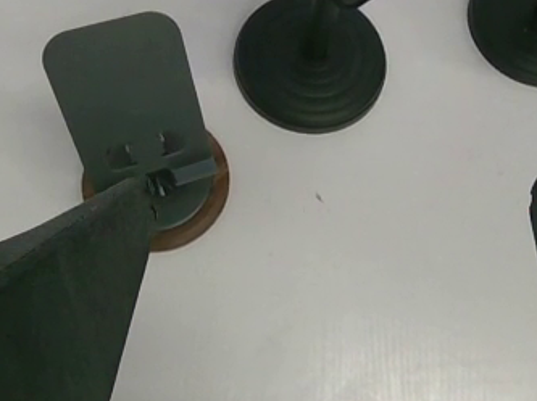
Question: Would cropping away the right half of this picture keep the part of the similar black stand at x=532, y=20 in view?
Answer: no

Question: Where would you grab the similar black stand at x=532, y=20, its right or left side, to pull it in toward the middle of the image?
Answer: left

